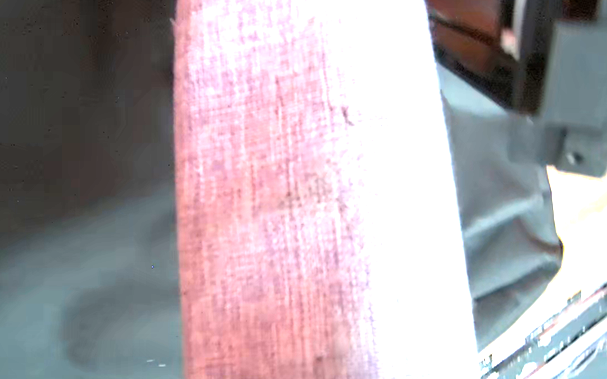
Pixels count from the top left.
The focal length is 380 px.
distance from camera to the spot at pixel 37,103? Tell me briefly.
Roughly 6.3 inches from the viewpoint.
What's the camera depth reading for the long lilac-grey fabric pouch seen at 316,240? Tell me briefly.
2.8 inches, roughly.
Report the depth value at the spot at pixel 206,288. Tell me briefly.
3.0 inches or so.
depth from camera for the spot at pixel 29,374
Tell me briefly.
Maybe 6.9 inches.
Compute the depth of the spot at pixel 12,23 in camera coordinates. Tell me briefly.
I'd estimate 6.0 inches.
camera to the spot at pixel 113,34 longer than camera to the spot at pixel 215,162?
yes
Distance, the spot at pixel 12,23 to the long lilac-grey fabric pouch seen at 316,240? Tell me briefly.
6.0 inches
